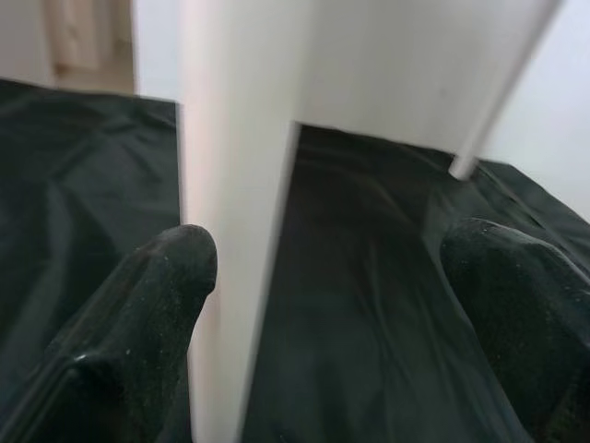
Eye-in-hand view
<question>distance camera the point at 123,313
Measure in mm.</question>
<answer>About 61 millimeters.</answer>
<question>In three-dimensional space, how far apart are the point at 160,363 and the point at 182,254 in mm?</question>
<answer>About 22 millimeters.</answer>
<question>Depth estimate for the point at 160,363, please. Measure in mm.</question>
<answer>About 69 millimeters.</answer>
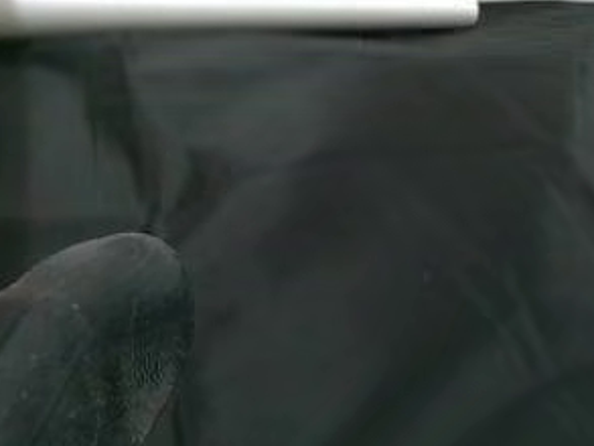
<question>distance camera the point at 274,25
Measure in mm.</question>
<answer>About 565 millimeters.</answer>
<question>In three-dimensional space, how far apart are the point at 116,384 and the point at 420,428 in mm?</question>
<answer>About 172 millimeters.</answer>
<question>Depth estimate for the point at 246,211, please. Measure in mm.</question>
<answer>About 357 millimeters.</answer>
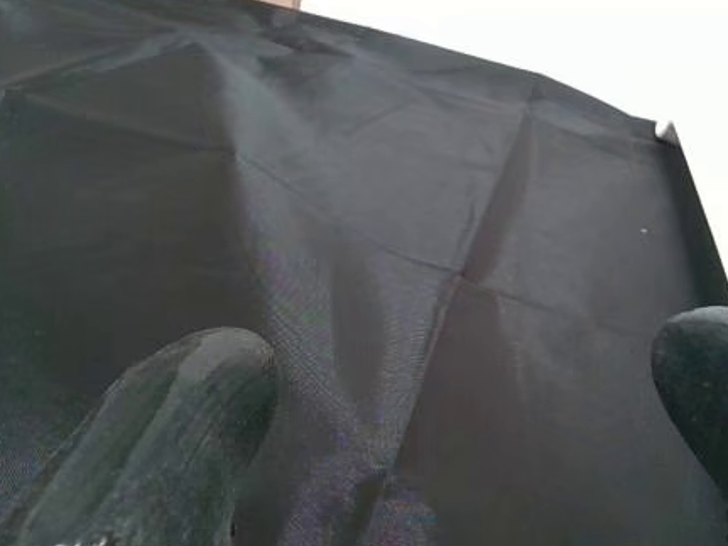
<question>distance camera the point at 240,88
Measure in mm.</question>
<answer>About 339 millimeters.</answer>
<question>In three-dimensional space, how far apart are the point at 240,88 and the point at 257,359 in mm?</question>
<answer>About 274 millimeters.</answer>
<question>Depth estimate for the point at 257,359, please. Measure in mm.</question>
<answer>About 89 millimeters.</answer>
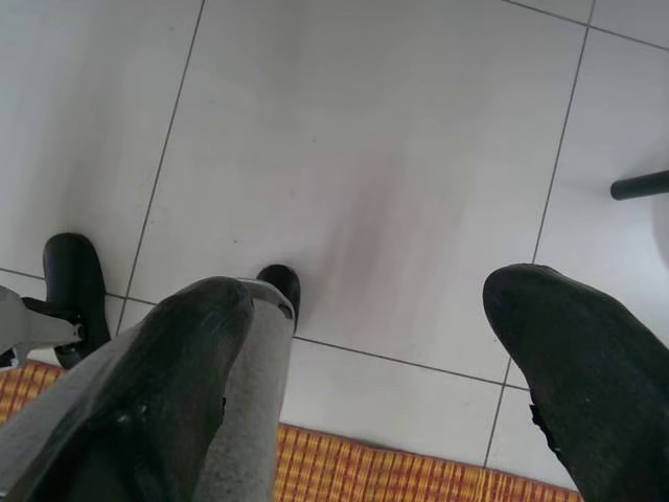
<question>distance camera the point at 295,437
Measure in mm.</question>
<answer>About 609 millimeters.</answer>
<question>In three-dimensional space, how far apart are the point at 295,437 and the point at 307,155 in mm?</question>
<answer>About 408 millimeters.</answer>
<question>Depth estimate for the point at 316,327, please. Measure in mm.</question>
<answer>About 602 millimeters.</answer>
